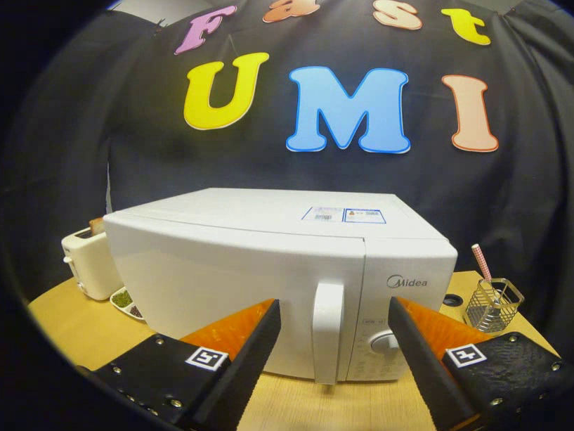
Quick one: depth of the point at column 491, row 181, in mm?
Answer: 446
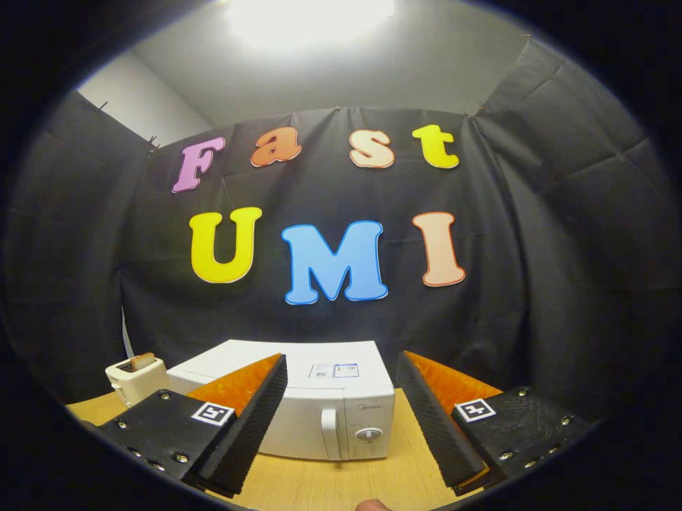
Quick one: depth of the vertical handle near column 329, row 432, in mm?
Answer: 231
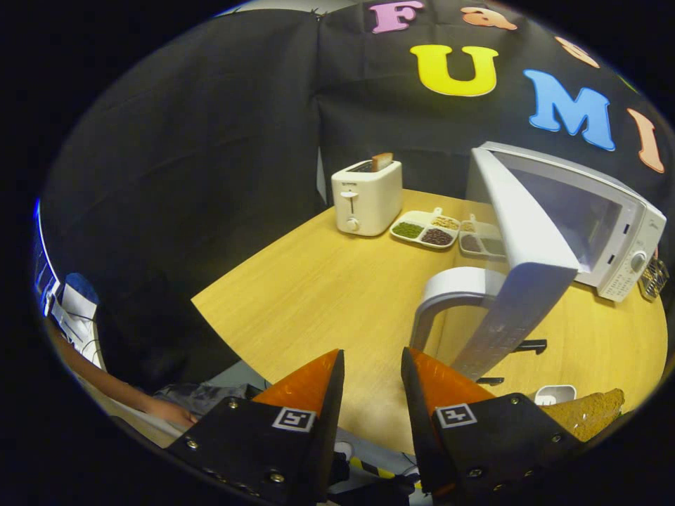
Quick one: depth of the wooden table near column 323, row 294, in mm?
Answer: 413
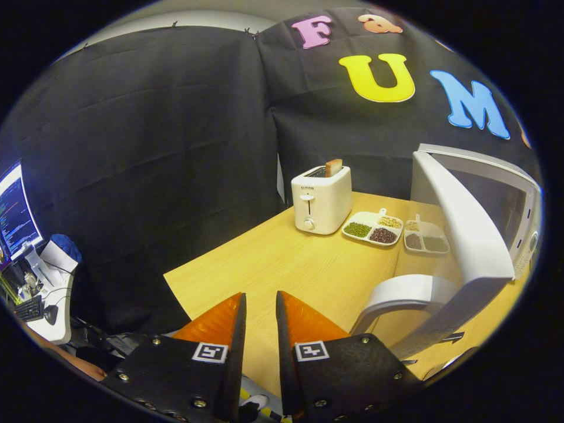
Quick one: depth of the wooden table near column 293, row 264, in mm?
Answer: 412
